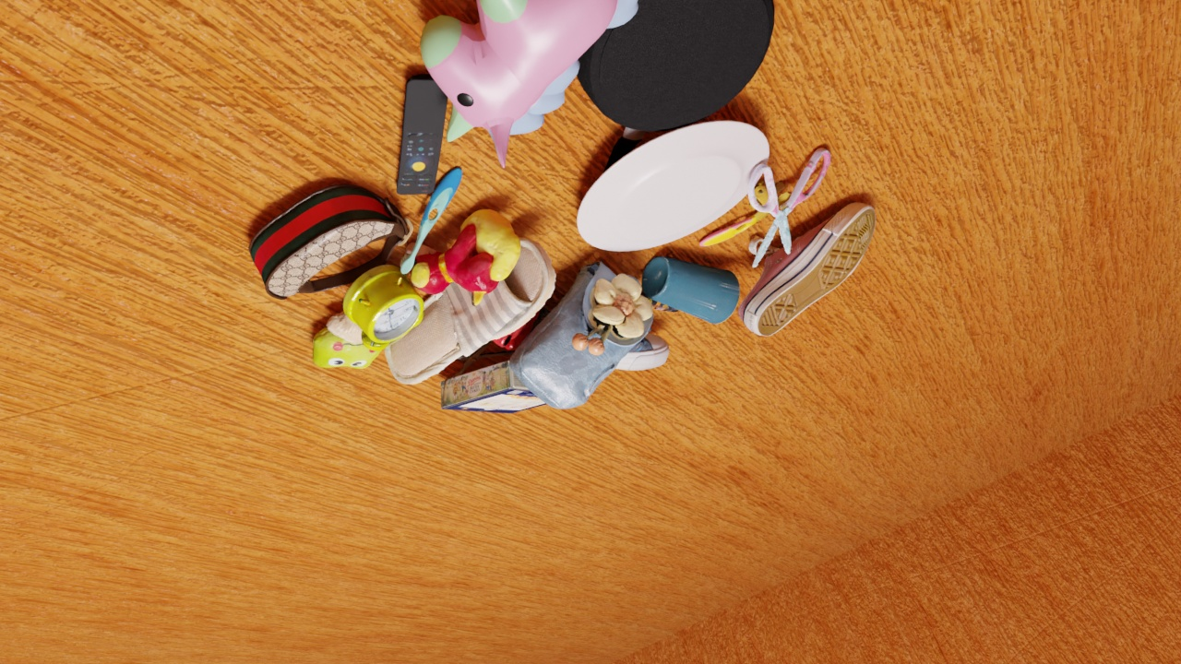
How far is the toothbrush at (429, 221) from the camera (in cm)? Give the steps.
Edge pixels: (458, 166), (400, 269)
Actual span parallel to the image plane ≈ 12.9 cm
Span in pixels = sqrt((458 - 400)^2 + (269 - 166)^2) = 118 px
Focal length ≈ 850 px
Depth = focal length * actual span / span in pixels = 850 * 12.9 / 118 = 92.9 cm
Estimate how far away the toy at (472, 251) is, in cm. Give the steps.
Edge pixels: (418, 290), (508, 220)
Actual span parallel to the image plane ≈ 12.8 cm
Span in pixels = sqrt((508 - 418)^2 + (290 - 220)^2) = 114 px
Depth = focal length * actual span / span in pixels = 850 * 12.8 / 114 = 95.4 cm
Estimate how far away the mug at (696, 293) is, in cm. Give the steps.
Edge pixels: (641, 279), (738, 301)
Actual span parallel to the image plane ≈ 13.5 cm
Span in pixels = sqrt((738 - 641)^2 + (301 - 279)^2) = 99 px
Depth = focal length * actual span / span in pixels = 850 * 13.5 / 99 = 115.9 cm
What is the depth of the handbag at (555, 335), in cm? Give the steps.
Edge pixels: (615, 275), (515, 375)
Actual span parallel to the image plane ≈ 17.9 cm
Span in pixels = sqrt((615 - 515)^2 + (375 - 275)^2) = 141 px
Depth = focal length * actual span / span in pixels = 850 * 17.9 / 141 = 107.9 cm
